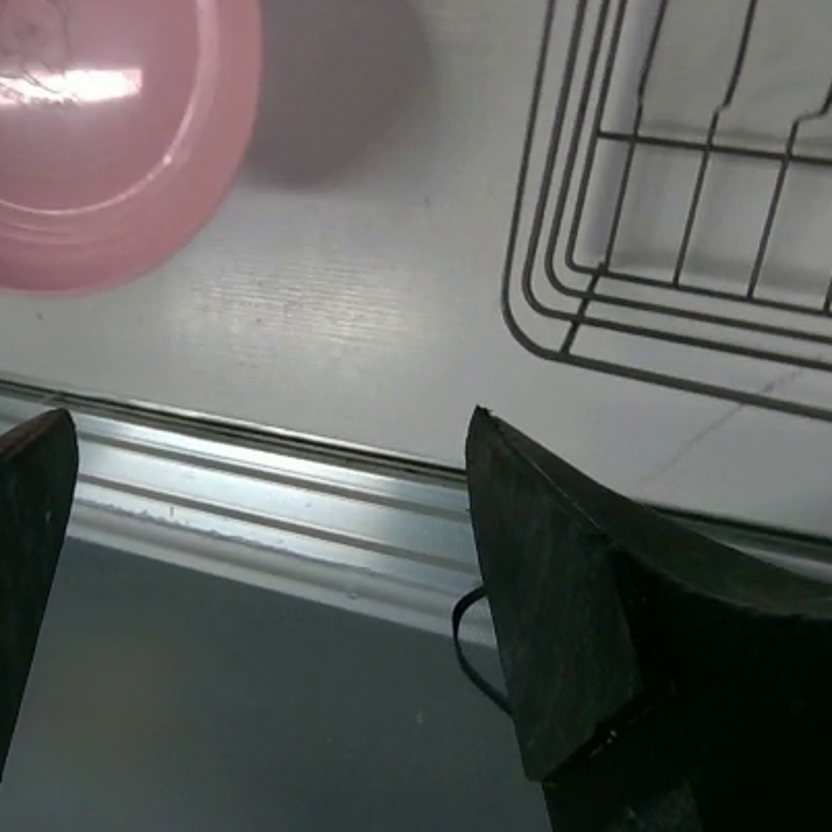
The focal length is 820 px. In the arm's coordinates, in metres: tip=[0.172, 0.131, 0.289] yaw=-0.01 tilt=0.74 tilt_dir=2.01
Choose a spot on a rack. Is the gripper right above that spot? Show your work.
Rack: at (727, 226)
Going straight down, the gripper lands at: (500, 253)
Error right in the image ≈ 0.101 m
Error up in the image ≈ 0.018 m
Image right, in the arm's axes = (cos(yaw), sin(yaw)) = (cos(-0.01), sin(-0.01)) = (1.000, -0.010)
Image up, in the arm's axes = (-sin(yaw), cos(yaw)) = (0.010, 1.000)
Move = error right × image right + error up × image up = 0.101 × (1.000, -0.010) + 0.018 × (0.010, 1.000) = (0.101, 0.017) m
Target = tip + move = (0.172, 0.131) + (0.101, 0.017) = (0.273, 0.148) m
Length of the move = √(0.101² + 0.017²) = 0.102 m
Lined up (within 0.02 m)? 0.102 ≥ 0.02, so no
